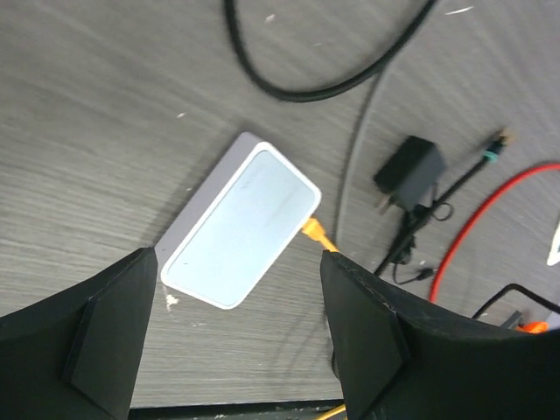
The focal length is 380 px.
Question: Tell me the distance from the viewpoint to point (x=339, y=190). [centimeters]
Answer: 29.9 cm

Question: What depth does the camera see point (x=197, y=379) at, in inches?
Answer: 12.0 in

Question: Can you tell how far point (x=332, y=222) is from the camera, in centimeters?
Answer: 31.2 cm

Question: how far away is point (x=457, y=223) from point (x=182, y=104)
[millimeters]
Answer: 333 mm

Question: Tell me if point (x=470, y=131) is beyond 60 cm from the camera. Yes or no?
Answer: no

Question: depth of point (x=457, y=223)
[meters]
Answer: 0.420 m

